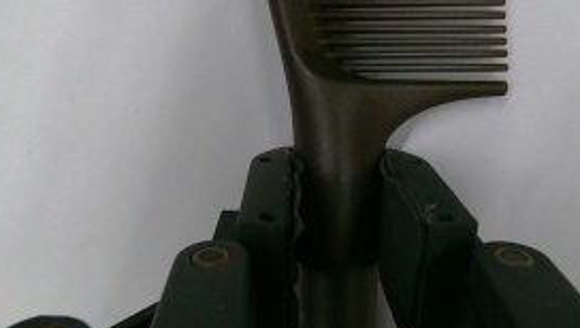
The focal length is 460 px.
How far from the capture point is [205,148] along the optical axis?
11.3cm

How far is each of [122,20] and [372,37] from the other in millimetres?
61

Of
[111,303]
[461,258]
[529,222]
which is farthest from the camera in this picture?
[111,303]

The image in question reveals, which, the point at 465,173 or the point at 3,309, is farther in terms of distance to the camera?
the point at 3,309

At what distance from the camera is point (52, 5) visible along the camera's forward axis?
0.378ft

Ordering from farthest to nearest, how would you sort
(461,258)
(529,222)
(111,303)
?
(111,303) → (529,222) → (461,258)

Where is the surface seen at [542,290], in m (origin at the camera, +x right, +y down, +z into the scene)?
(0.034, 0.017, 0.061)

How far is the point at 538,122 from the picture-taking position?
0.10 m

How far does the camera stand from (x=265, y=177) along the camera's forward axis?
0.281 ft

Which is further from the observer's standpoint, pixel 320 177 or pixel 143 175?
pixel 143 175

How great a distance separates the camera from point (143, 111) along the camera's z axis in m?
0.11

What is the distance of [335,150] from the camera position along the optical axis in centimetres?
8.8

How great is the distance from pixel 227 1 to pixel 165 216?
0.05 meters

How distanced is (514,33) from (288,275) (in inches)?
2.66

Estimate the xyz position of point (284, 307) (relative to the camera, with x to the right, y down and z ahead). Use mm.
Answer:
(-1, 24, 76)

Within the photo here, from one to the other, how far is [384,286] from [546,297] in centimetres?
3.3

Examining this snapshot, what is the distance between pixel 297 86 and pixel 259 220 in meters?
0.03

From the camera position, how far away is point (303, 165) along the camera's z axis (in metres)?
0.09

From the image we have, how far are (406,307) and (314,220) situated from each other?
0.02m

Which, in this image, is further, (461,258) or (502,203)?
(502,203)

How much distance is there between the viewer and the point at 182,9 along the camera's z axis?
10.9 cm

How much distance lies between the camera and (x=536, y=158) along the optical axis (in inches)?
3.88

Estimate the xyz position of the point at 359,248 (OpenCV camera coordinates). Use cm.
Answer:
(1.4, 1.7, 9.0)
